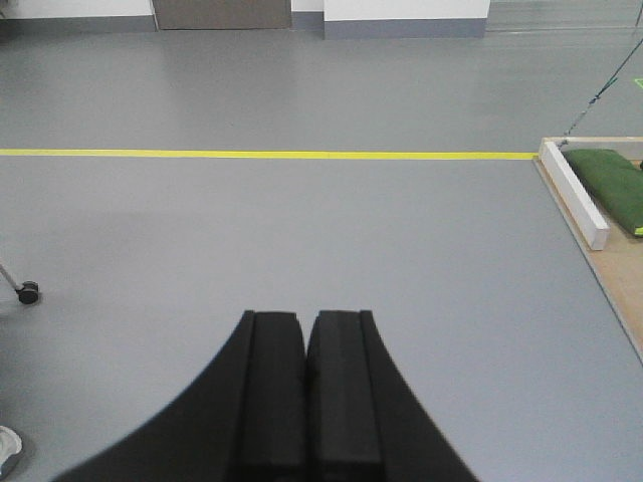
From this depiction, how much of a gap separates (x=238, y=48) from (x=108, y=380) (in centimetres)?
240.2

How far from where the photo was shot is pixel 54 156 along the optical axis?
2.07 m

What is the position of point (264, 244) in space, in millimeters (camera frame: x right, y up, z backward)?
(-140, -87, -1520)

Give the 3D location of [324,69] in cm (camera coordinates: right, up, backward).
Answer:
(7.3, 79.5, -270.0)

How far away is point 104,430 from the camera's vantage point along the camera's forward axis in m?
1.05

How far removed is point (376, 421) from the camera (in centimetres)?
9.0

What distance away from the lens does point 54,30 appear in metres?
3.64

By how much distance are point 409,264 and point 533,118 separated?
1083 mm

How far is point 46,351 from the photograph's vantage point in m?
1.23

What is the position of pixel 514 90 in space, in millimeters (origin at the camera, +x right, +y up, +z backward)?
(951, 584, -2330)

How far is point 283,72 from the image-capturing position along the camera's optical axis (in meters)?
2.71

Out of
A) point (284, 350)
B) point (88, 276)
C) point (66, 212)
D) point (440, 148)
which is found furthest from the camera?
point (440, 148)

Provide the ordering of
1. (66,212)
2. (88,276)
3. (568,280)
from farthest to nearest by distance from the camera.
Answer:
1. (66,212)
2. (88,276)
3. (568,280)

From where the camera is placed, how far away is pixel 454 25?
2965mm

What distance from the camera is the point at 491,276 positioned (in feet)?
4.43

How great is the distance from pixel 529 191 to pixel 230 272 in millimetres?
1017

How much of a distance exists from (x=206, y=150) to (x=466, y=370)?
1359 millimetres

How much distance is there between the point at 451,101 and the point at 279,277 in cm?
133.9

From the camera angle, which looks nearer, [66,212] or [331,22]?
[66,212]

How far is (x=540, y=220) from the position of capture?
1.54m

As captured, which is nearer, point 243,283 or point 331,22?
point 243,283

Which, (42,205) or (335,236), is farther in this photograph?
(42,205)

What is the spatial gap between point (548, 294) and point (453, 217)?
385mm
